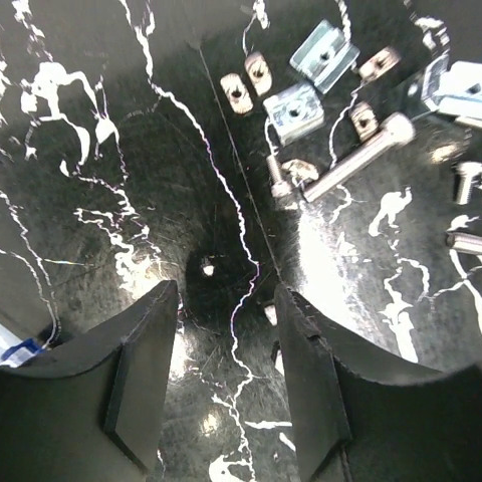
> left or right of the gripper, the screw at (398, 131)?
Right
> Distance the end effector must still advance to come level with the screw at (398, 131)?
0.049m
> How far must the end effector move forward until its tips are level with the thin nut at (235, 90)?
0.068m
> what sideways move puts the gripper in line with the thin nut at (235, 90)?
0.003m right
